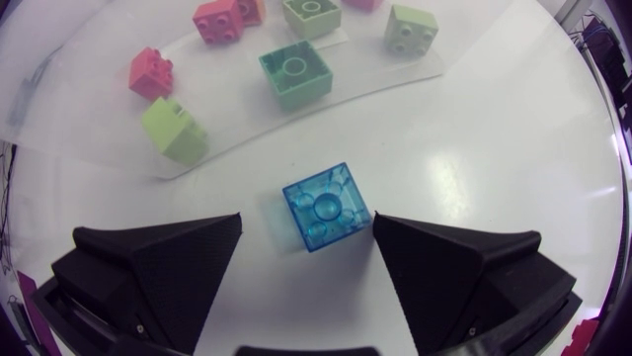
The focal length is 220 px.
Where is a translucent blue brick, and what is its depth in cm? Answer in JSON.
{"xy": [326, 203], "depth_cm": 9.8}
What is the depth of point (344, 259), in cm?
11.0
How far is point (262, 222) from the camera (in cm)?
11.7
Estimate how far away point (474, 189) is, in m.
0.115
